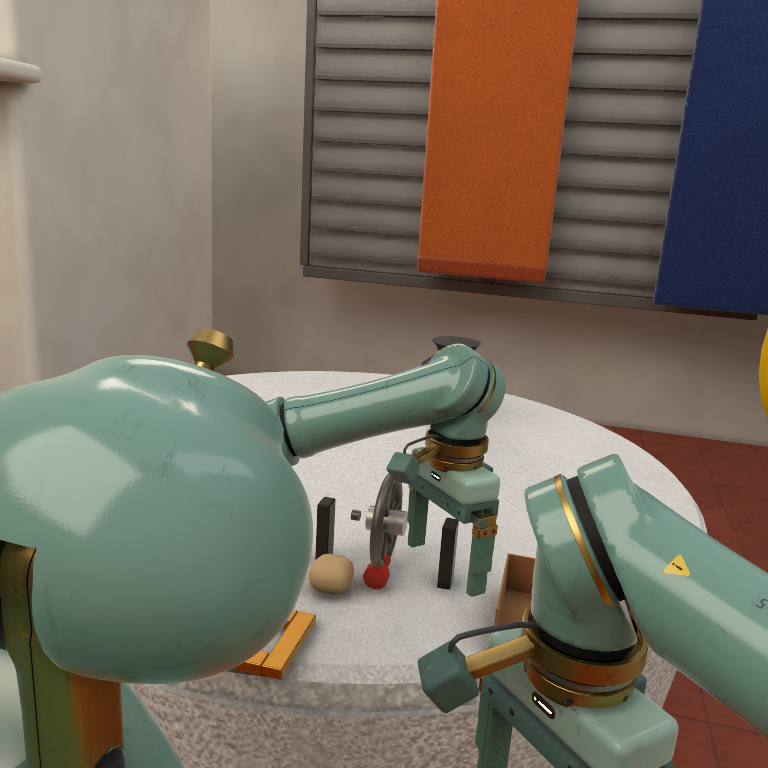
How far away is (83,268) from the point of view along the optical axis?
8.364ft

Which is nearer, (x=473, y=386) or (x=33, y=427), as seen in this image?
(x=33, y=427)

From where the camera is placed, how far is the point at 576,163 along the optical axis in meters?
3.520

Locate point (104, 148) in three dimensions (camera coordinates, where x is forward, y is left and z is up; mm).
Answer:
(2578, 987, 832)

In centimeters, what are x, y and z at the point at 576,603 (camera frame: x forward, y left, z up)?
(37.3, -9.8, -11.2)

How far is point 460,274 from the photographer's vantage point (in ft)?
11.719

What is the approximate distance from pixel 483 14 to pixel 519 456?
2455mm

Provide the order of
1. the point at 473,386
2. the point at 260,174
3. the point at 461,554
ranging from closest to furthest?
the point at 473,386
the point at 461,554
the point at 260,174

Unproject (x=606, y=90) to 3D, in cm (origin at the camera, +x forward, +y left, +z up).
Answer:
(340.8, -103.9, 137.0)

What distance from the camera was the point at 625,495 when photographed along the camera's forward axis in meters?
0.367

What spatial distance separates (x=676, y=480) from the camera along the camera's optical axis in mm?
1527

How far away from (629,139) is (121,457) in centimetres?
361.3

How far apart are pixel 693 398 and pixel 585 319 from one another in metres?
0.762

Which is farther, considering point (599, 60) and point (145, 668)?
point (599, 60)

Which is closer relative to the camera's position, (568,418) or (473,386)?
(473,386)

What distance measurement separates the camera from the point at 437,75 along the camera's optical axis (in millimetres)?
3373

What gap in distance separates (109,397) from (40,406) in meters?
0.025

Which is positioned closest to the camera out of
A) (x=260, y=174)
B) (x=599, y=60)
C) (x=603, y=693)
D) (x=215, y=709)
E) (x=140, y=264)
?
(x=603, y=693)

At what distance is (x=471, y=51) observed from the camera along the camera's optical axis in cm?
331.0

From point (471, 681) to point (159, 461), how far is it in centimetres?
22.4

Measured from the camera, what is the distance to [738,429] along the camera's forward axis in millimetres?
4167

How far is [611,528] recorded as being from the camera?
36.2cm

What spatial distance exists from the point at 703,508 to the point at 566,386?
1255mm
